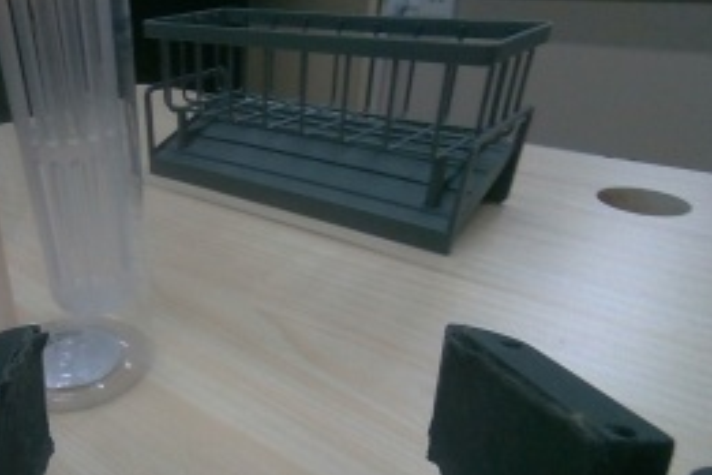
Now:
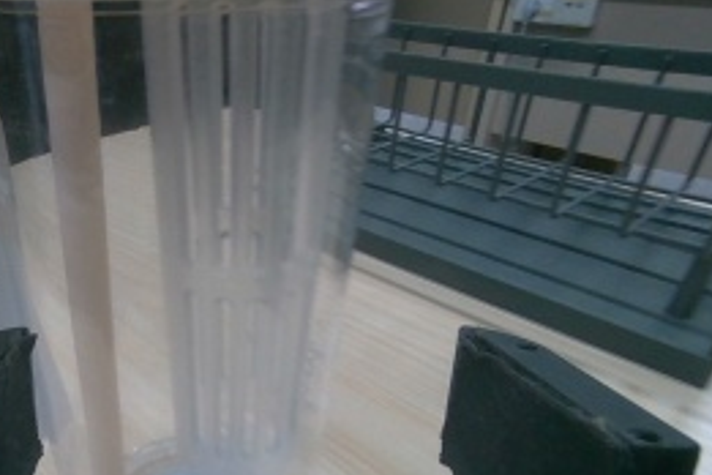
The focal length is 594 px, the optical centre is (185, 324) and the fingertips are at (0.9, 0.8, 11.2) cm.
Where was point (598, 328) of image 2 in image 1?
[385, 226]
